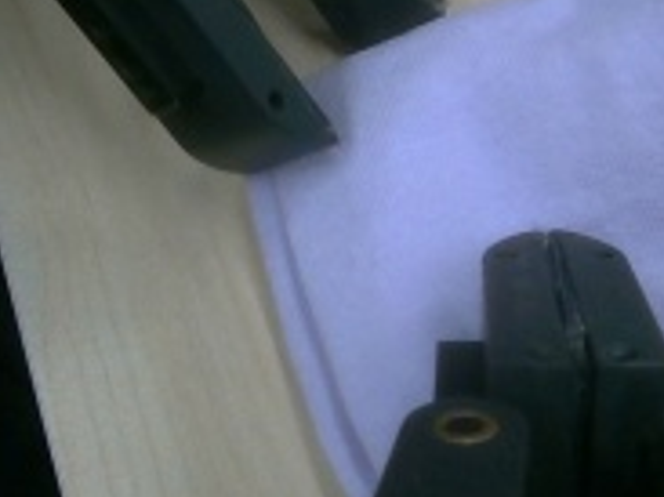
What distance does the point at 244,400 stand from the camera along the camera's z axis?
13.6cm

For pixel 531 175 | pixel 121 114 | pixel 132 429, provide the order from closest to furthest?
pixel 531 175 → pixel 132 429 → pixel 121 114

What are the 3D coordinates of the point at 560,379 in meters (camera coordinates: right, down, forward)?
(0.020, 0.012, 0.068)

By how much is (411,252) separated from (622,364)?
2.02 inches

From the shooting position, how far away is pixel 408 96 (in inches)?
5.42

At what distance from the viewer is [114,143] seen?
160 mm

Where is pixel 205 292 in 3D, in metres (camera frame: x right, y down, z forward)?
(-0.021, 0.008, 0.145)

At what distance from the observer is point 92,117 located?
16.3 centimetres

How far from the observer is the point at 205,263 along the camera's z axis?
14.7cm

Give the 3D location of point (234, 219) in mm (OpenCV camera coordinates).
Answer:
(-17, -5, 149)

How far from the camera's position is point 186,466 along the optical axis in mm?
134

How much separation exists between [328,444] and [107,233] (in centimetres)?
5.8

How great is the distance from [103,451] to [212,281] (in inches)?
1.29

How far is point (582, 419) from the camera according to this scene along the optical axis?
2.72 inches

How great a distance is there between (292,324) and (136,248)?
33 millimetres

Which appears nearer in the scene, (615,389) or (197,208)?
(615,389)

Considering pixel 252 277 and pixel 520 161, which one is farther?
pixel 252 277

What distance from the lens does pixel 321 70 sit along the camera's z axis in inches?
6.08

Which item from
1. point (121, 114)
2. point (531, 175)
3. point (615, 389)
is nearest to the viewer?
point (615, 389)

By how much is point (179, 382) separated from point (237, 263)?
0.89 inches

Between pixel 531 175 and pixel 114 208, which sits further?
pixel 114 208

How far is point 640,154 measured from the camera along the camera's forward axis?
0.334 ft

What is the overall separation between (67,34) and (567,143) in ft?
0.358
